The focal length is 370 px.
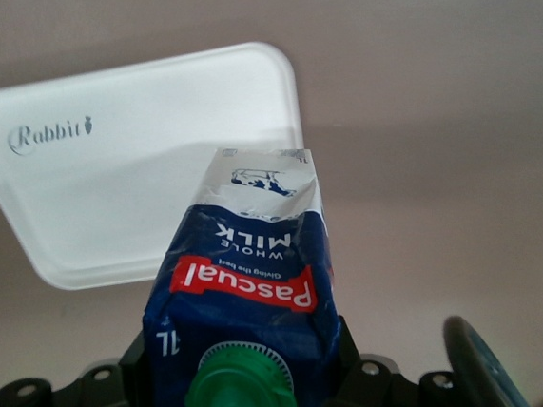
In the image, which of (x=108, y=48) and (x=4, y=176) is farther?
(x=4, y=176)

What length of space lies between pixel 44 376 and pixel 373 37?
1.873 feet

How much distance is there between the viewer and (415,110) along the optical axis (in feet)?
1.104

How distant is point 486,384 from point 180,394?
0.092 metres

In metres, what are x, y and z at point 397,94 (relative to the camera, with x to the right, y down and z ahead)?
(0.113, -0.099, 0.330)

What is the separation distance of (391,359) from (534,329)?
0.602 feet

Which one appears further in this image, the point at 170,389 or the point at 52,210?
the point at 52,210

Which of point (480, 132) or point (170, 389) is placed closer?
point (170, 389)

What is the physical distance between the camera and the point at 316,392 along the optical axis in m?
0.114

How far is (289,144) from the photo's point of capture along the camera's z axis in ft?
1.135

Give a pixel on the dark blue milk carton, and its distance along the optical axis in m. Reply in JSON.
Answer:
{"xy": [244, 281], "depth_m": 0.131}

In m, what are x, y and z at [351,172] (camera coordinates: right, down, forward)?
(0.079, -0.031, 0.365)

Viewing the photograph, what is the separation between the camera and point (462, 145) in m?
0.353

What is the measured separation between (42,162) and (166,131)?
12.7cm

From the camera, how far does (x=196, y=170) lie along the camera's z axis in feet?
1.168

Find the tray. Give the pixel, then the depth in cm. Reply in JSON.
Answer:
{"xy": [126, 184], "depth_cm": 36.3}

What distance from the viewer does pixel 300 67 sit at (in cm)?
31.8

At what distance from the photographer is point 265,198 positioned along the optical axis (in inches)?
7.44

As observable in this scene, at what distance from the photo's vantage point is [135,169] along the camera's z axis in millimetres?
355
